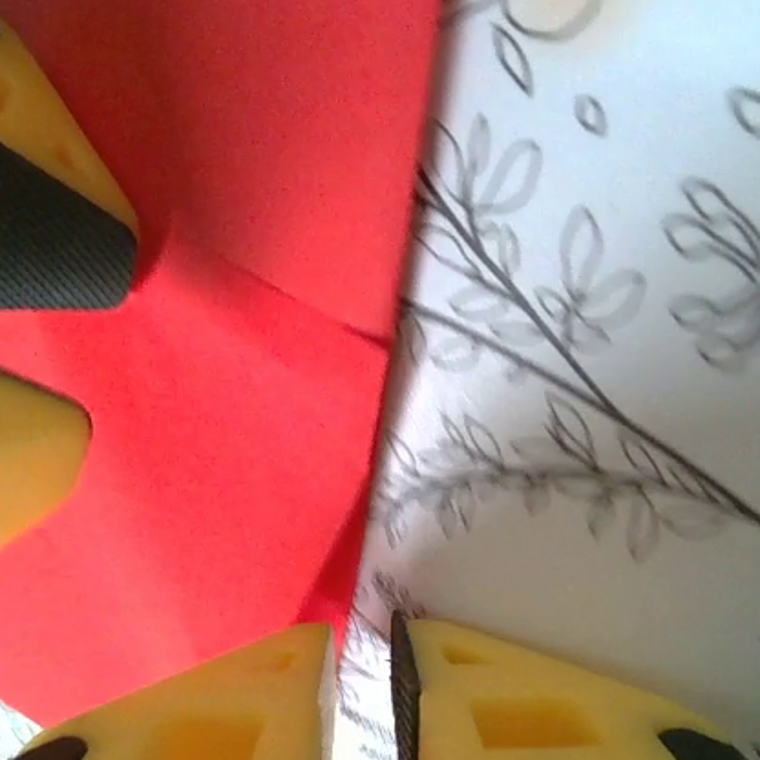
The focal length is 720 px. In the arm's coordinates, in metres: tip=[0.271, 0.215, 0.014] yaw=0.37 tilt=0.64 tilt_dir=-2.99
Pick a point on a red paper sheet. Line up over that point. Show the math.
Red paper sheet: at (247, 81)
Where the gripper would land: (390, 632)
Error right in the image ≈ -0.018 m
Error up in the image ≈ 0.070 m
Image right, in the arm's axes = (cos(yaw), sin(yaw)) = (cos(0.37), sin(0.37)) = (0.932, 0.362)
Image up, in the arm's axes = (-sin(yaw), cos(yaw)) = (-0.362, 0.932)
Move = error right × image right + error up × image up = -0.018 × (0.932, 0.362) + 0.070 × (-0.362, 0.932) = (-0.042, 0.059) m
New position = tip + move = (0.271, 0.215) + (-0.042, 0.059) = (0.229, 0.274) m
Length of the move = √((-0.042)² + 0.059²) = 0.072 m
Already lined up (within 0.02 m)? 0.072 ≥ 0.02, so no
